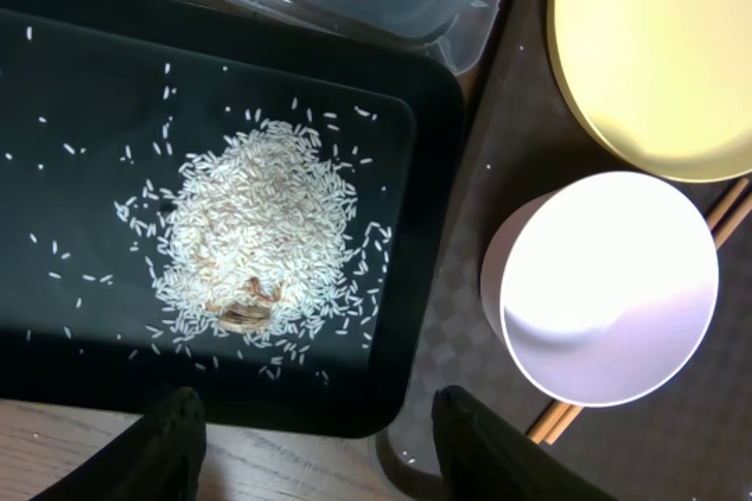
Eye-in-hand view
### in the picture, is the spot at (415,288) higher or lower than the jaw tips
higher

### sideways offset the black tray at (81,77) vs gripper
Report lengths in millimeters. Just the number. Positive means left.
115

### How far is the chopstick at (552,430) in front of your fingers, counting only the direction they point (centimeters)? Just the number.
13.1

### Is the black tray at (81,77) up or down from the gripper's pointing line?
up

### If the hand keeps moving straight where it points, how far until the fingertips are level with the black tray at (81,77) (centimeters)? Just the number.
16.5

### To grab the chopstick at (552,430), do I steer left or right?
right

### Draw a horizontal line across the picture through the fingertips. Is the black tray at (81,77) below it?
no

